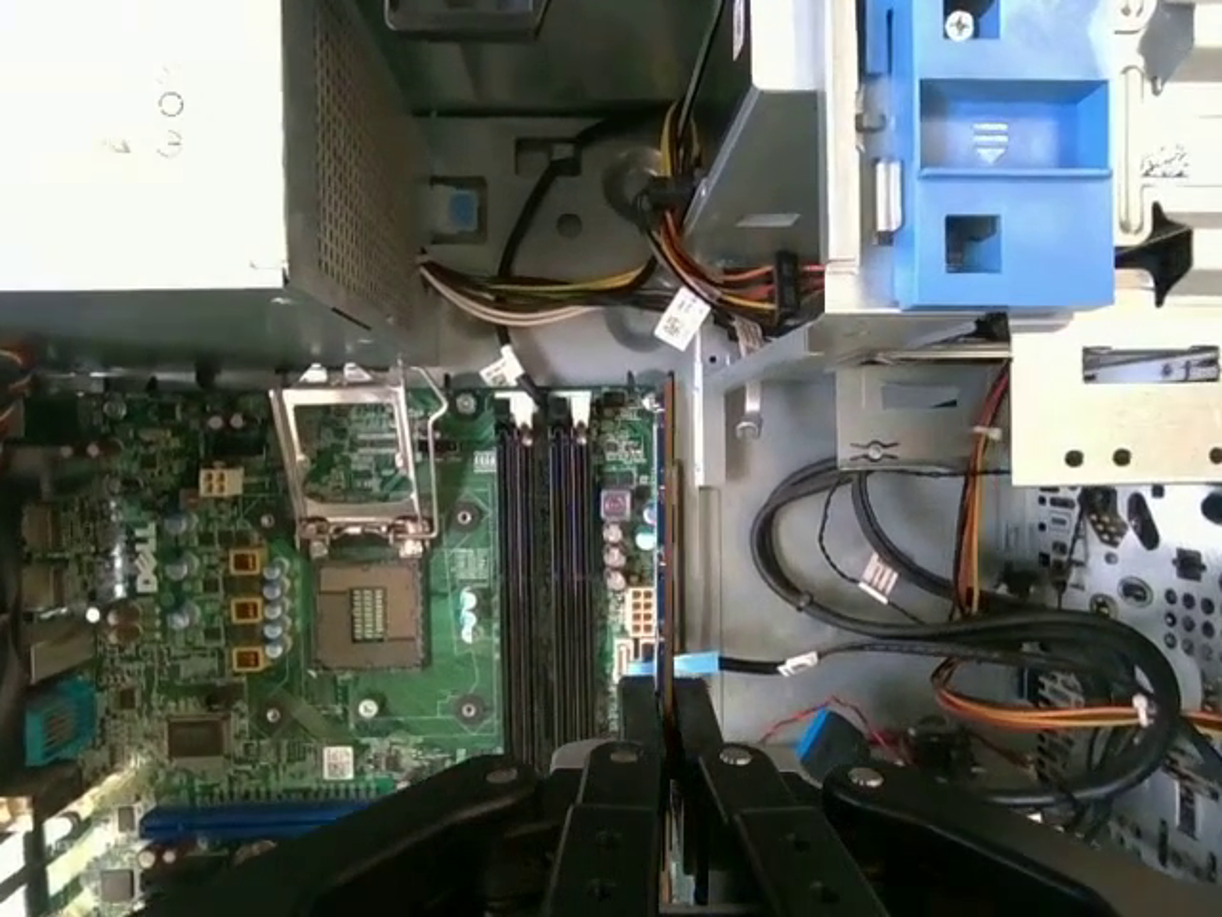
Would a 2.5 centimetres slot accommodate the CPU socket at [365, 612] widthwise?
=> no
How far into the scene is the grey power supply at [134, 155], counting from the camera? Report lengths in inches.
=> approx. 5.7 inches
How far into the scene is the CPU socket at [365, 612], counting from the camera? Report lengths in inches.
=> approx. 11.3 inches
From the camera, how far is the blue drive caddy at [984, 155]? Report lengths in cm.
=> approx. 14.5 centimetres
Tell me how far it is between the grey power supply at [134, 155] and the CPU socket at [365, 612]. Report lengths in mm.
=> approx. 184 millimetres
